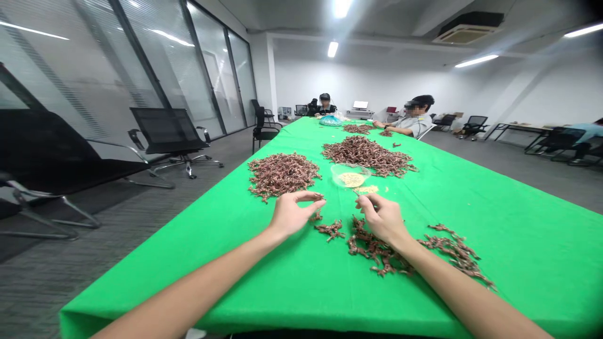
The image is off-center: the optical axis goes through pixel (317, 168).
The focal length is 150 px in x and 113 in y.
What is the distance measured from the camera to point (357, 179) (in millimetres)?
539

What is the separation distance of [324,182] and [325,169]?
11.5 centimetres

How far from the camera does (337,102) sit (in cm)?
614.6

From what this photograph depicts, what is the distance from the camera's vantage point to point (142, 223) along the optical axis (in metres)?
1.09

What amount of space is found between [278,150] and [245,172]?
32.4 centimetres

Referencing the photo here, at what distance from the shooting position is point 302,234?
0.32 m

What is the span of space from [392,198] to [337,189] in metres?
0.18

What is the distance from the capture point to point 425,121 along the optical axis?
1674 millimetres

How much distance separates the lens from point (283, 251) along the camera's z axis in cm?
28.7

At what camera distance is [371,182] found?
1.853ft

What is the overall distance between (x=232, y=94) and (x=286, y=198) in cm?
708.3

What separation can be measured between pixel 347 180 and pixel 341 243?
0.926ft

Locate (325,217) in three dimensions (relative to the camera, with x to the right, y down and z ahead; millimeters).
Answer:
(19, 163, 372)

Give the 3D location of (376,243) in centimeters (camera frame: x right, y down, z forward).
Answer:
(12.1, 20.6, 30.9)

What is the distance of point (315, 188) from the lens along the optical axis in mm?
503

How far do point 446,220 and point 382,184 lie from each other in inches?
8.39

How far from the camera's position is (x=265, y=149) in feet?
2.73

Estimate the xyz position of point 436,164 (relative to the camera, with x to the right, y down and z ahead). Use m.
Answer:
(0.611, -0.027, 0.768)
